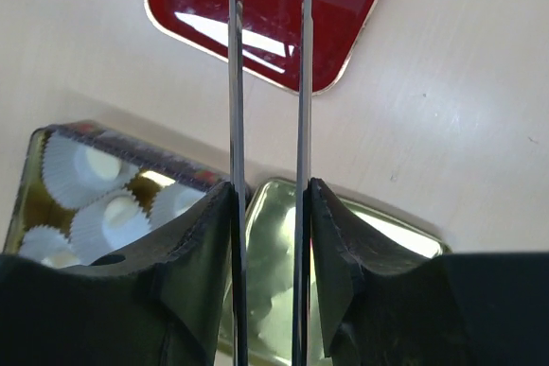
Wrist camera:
**With respect to the paper cup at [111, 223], does a leftward slide of the gripper in the camera image move it toward it or away from it?**
toward it

**In a top-bottom mirrored copy of this photo, which side shows the paper cup, left or right?**
left

